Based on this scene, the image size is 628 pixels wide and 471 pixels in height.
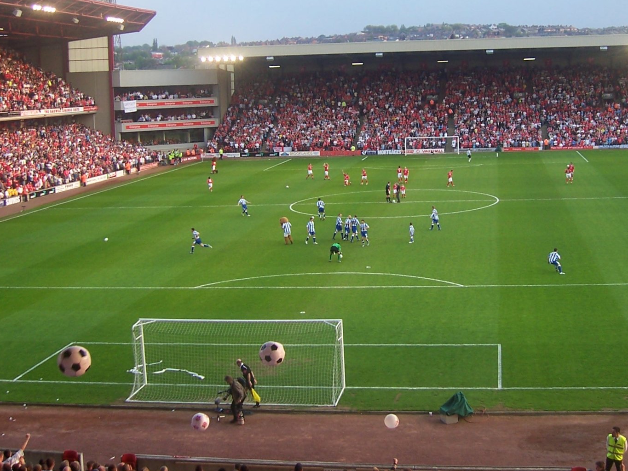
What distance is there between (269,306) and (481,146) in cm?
4958

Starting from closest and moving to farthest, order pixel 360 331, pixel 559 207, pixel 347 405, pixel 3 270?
1. pixel 347 405
2. pixel 360 331
3. pixel 3 270
4. pixel 559 207

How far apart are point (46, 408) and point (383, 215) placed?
83.5ft

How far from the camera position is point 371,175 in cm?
6124

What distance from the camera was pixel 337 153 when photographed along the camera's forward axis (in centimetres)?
7635

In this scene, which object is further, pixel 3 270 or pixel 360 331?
pixel 3 270

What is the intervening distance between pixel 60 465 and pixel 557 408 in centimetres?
1130

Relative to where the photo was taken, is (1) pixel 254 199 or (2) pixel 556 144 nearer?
(1) pixel 254 199

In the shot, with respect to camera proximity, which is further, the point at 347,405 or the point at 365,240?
the point at 365,240

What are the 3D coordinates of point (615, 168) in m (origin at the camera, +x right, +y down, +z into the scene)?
(21.26, -4.72, 57.98)

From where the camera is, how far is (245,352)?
2450 centimetres

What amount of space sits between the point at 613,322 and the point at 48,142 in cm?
5036

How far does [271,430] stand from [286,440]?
785mm

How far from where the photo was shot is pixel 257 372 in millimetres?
23173

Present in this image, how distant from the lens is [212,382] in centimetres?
2290

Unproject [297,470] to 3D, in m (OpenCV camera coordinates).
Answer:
(-0.26, 3.72, 13.36)

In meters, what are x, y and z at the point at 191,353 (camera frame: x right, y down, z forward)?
(-3.59, 3.44, 24.86)

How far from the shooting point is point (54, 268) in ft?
118

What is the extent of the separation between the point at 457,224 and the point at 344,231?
5.92 m

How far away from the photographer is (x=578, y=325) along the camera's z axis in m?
25.0

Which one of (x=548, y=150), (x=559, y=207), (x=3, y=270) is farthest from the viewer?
(x=548, y=150)

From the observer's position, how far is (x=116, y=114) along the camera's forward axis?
257 feet

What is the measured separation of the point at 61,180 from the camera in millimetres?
59685
